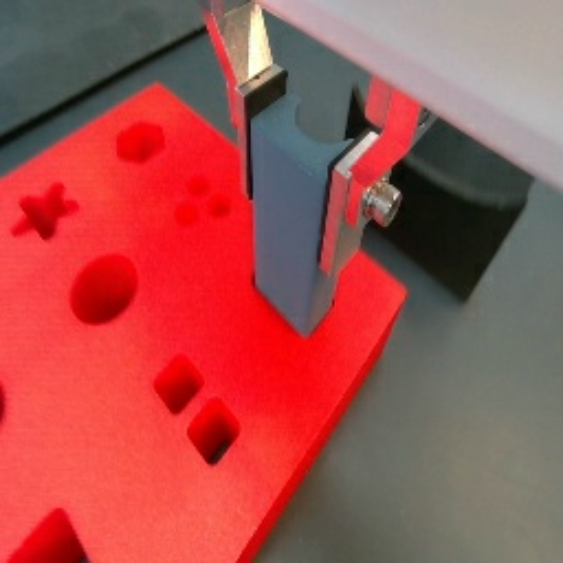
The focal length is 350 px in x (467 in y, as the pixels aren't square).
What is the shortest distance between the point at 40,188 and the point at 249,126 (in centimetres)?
16.5

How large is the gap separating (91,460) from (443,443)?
18.1cm

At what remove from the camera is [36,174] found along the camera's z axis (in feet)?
0.73

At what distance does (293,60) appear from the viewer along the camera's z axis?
0.39 m

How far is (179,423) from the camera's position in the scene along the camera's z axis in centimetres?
15.0

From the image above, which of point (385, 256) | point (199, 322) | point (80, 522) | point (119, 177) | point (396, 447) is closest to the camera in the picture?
point (80, 522)

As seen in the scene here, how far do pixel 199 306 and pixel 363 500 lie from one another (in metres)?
0.12

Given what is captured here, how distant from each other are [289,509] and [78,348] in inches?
4.82

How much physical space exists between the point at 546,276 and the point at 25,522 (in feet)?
1.08

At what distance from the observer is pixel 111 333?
0.558 feet

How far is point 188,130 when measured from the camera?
9.66 inches

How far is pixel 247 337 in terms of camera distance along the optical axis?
0.558 feet

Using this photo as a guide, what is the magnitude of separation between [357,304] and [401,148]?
0.319ft

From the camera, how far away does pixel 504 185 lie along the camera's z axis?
0.882 feet

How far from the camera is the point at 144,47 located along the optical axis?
14.64 inches

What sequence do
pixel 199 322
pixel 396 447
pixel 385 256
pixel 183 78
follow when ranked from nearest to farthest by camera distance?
pixel 199 322, pixel 396 447, pixel 385 256, pixel 183 78

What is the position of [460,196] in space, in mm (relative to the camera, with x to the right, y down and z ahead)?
(113, -40, 207)

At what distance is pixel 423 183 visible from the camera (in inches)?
8.70

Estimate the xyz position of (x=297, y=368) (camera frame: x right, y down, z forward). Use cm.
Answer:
(1.1, 3.0, 16.3)

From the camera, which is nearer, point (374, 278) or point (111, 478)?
point (111, 478)

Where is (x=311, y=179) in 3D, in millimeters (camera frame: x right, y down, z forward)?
(12, -27, 117)

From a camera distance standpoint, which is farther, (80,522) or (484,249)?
(484,249)
